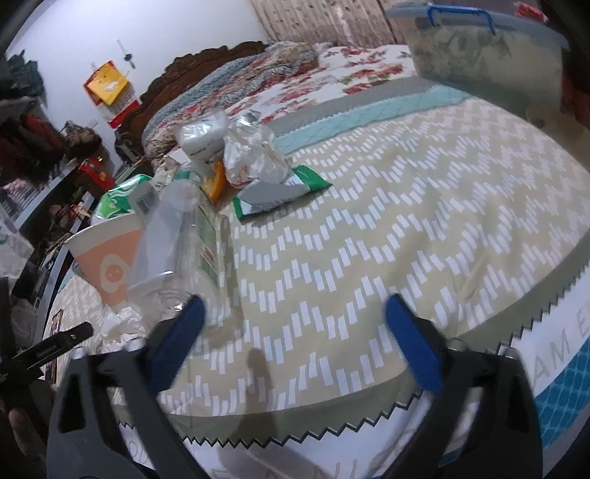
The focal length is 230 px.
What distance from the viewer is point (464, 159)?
6.72 inches

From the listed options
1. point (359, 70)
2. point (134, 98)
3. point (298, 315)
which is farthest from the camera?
point (134, 98)

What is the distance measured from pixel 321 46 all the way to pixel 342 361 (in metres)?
1.77

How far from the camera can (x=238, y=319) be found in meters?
0.15

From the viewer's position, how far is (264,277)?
171 mm

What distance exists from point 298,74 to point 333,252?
56.86 inches

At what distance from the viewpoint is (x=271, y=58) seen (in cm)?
125.4

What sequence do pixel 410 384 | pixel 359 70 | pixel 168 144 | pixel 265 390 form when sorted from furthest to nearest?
pixel 168 144, pixel 359 70, pixel 265 390, pixel 410 384

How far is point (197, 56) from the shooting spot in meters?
1.52

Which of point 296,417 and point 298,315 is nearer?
point 296,417

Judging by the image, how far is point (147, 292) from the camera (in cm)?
12.3

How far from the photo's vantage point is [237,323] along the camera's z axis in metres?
0.15

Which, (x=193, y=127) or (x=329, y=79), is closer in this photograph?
(x=193, y=127)

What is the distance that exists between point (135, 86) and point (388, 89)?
229.2 centimetres

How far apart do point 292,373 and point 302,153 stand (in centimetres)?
25.0

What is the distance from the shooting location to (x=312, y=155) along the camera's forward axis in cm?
26.9

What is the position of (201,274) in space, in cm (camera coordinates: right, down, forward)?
(-6.1, 2.3, 14.1)

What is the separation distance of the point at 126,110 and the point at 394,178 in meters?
2.43

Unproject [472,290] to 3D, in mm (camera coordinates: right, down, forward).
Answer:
(106, 31, 104)

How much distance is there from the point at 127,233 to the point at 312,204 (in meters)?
0.17

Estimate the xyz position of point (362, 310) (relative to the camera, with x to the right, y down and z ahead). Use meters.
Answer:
(0.040, 0.042, 0.128)

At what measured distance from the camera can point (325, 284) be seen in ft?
0.49

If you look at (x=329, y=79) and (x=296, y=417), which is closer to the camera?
(x=296, y=417)
